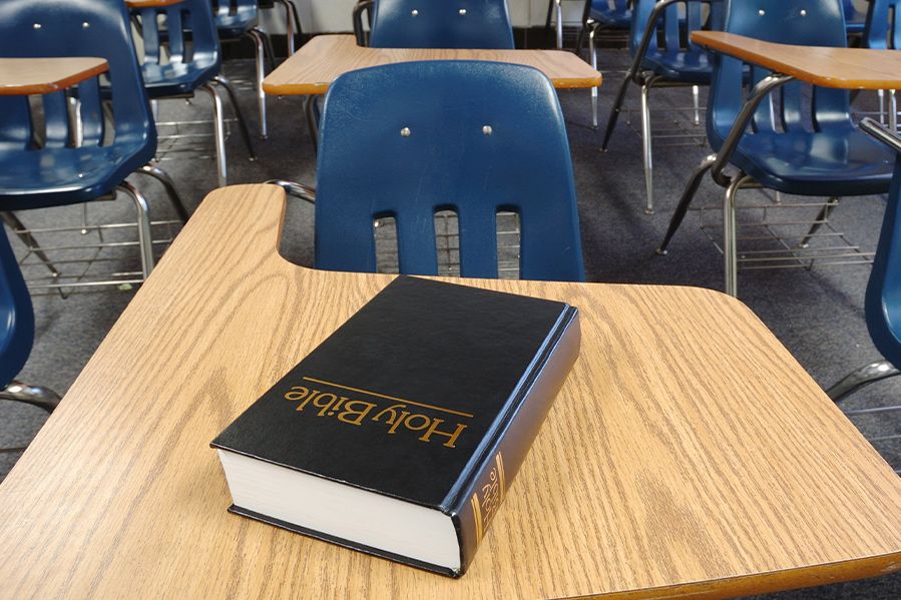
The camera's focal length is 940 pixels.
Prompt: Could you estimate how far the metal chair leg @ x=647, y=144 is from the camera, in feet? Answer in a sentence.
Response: From the lens, the metal chair leg @ x=647, y=144 is about 7.4 ft away.

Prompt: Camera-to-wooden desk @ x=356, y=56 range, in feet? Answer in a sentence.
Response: In camera coordinates, the wooden desk @ x=356, y=56 has a depth of 5.7 ft.

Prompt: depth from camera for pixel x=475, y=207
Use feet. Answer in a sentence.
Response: From the viewpoint of this photo, pixel x=475, y=207 is 3.7 ft away.

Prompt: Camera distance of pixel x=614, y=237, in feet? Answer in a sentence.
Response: Pixel x=614, y=237 lies at roughly 7.2 ft from the camera.

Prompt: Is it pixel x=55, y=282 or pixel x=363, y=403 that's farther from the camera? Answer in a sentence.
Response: Looking at pixel x=55, y=282 and pixel x=363, y=403, the one further back is pixel x=55, y=282.

